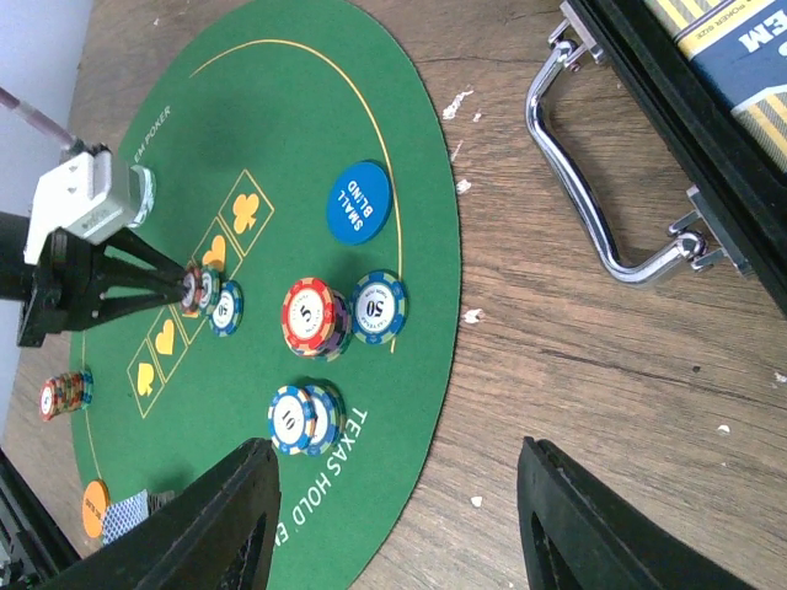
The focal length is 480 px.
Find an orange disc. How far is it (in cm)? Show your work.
Position in the image: (96, 494)
Endpoints: (95, 479), (95, 537)
Size in pixels = 537 - 479 = 58 px
True size: about 5.0 cm
Distance from the camera = focal length * true size / size in pixels = 480 * 5.0 / 58 = 41.4 cm
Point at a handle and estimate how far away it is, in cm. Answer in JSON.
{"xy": [686, 246], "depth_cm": 15.9}
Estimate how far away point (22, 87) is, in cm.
64.0
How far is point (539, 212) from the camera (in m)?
0.218
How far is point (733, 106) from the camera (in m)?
0.155
